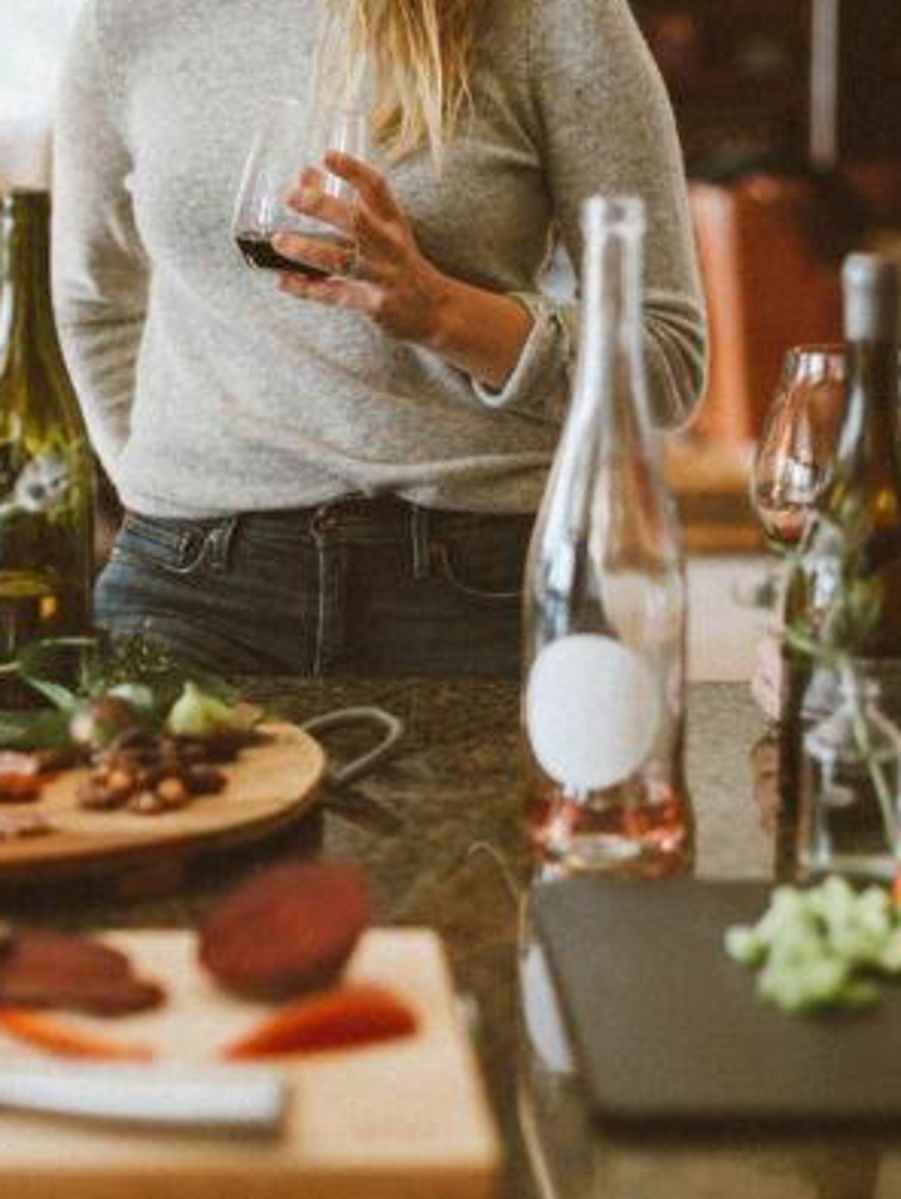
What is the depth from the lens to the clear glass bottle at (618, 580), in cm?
112.4
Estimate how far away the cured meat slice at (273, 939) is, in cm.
88.2
